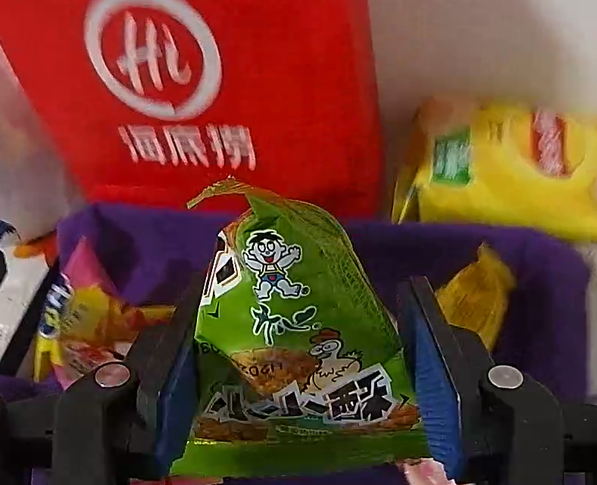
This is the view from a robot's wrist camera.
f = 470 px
Which one is deeper in the image, the spot at pixel <223, 400> or the spot at pixel <292, 12>? -> spot at pixel <292, 12>
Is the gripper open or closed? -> The gripper is partly open, with its jaws closed around a green packet.
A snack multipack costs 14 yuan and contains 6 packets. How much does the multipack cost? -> 14 yuan
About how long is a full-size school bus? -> A full-size school bus is about 11 to 12 metres long.
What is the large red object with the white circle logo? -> Bag
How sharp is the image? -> The image is somewhat soft and grainy, especially in the background.
